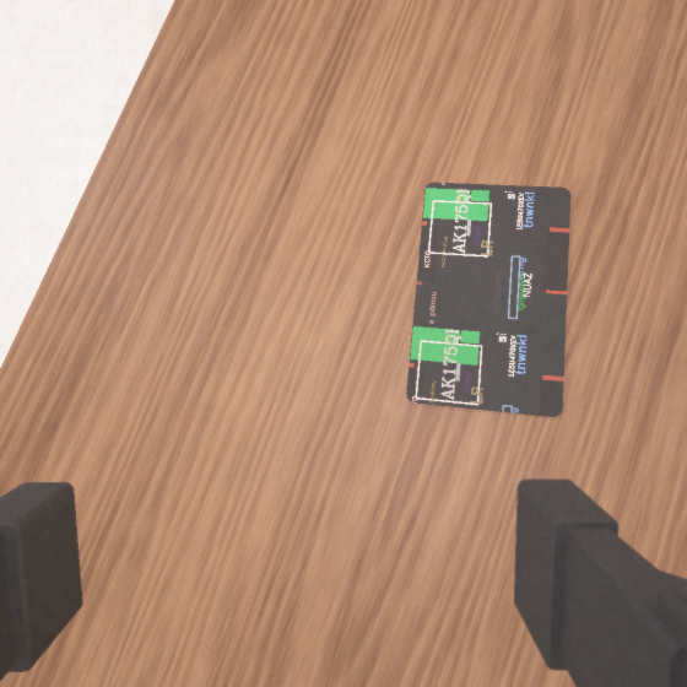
[INFO] left/right shift for point (x=663, y=95): Right 5 inches.
[INFO] left/right shift for point (x=575, y=178): Right 4 inches.
[INFO] left/right shift for point (x=449, y=274): Right 2 inches.
